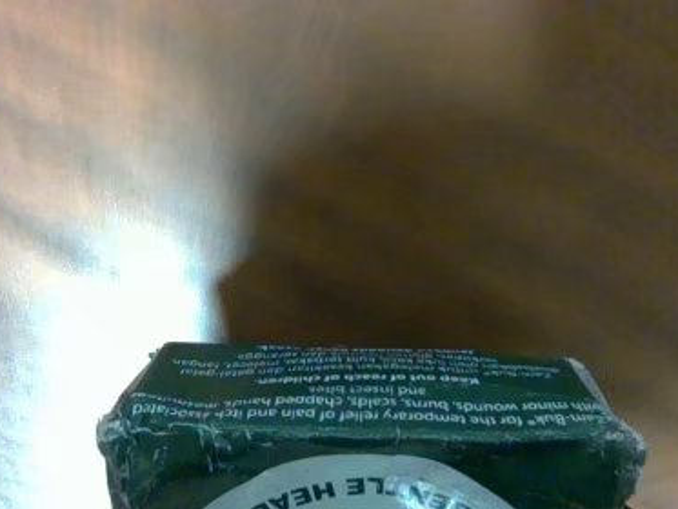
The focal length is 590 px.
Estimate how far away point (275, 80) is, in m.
0.09
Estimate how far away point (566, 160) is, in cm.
9.4
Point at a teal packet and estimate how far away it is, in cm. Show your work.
Pixel: (371, 497)
Endpoints: (111, 499), (626, 499)
Size in pixels = 626 - 111 = 515 px
Actual size: about 6.3 cm
Distance from the camera = focal length * actual size / size in pixels = 590 * 6.3 / 515 = 7.2 cm
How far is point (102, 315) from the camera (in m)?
0.10
